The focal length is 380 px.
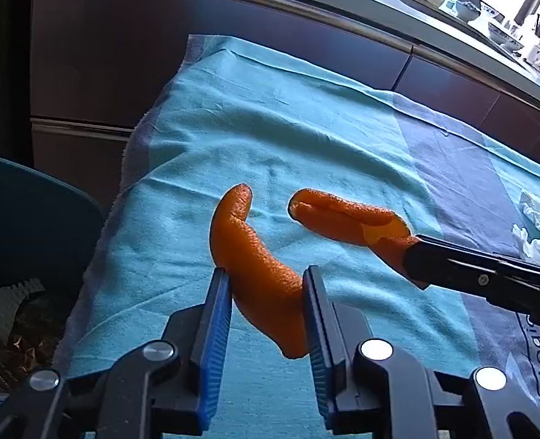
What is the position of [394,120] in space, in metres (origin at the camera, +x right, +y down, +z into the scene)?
(0.152, -0.118, 0.432)

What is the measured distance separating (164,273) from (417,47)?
71.0 centimetres

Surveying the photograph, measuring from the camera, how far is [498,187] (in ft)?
1.406

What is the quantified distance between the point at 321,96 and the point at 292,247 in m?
0.227

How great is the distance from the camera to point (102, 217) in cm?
26.7

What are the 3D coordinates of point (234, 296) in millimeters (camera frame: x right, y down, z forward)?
(-12, 26, 126)

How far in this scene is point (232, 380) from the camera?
17.1cm

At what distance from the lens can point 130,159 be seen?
0.257m

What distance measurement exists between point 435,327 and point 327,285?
86mm

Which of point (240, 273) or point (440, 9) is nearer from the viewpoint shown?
point (240, 273)

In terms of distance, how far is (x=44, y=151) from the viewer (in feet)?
2.185

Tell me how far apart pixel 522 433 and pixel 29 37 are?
772 millimetres

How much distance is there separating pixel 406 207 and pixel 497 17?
1642 millimetres

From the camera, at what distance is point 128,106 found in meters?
0.650

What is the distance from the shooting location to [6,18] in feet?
1.445

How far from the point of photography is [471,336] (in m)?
0.241

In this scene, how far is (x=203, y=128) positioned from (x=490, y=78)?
2.685 feet

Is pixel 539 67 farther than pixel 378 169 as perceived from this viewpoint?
Yes

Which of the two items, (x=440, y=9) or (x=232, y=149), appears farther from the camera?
(x=440, y=9)

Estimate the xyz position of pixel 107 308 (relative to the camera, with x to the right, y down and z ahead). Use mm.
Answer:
(-80, 45, 172)

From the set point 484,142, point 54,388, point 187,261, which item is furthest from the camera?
point 484,142

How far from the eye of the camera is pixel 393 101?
456 mm

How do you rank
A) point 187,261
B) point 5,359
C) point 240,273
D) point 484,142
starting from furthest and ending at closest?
1. point 484,142
2. point 5,359
3. point 187,261
4. point 240,273
